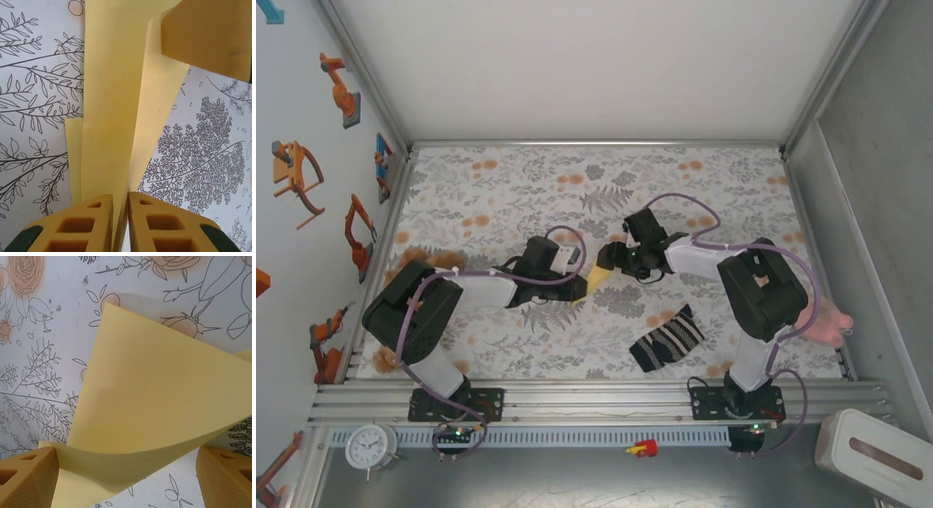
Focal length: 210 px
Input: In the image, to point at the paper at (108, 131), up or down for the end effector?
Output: up
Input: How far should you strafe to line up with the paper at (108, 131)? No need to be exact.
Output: left: 6 millimetres
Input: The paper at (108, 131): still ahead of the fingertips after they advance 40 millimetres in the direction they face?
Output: no
